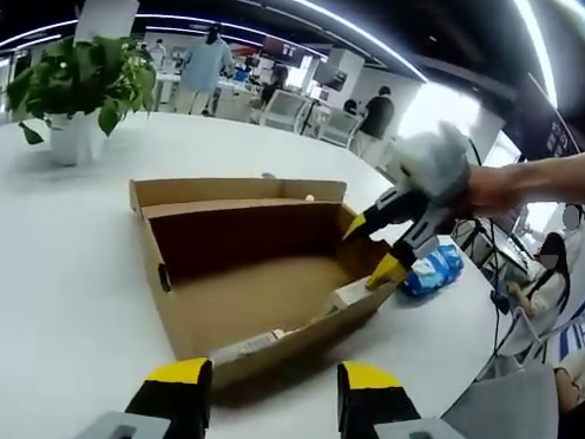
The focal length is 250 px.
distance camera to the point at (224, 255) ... 0.30 meters
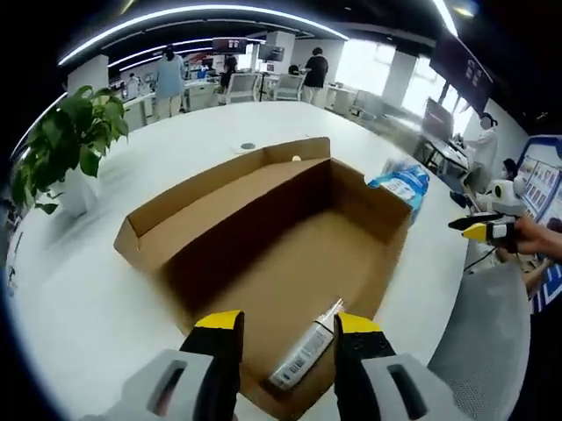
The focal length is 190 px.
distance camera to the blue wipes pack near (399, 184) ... 0.37 meters
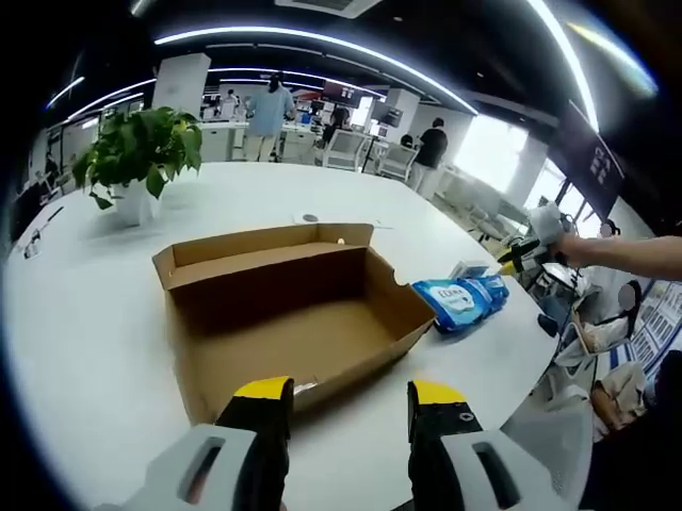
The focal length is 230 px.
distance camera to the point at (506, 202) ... 3.29 meters
